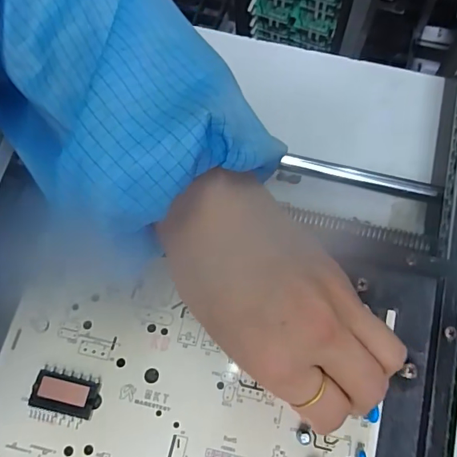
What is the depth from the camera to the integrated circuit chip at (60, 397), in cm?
24.2
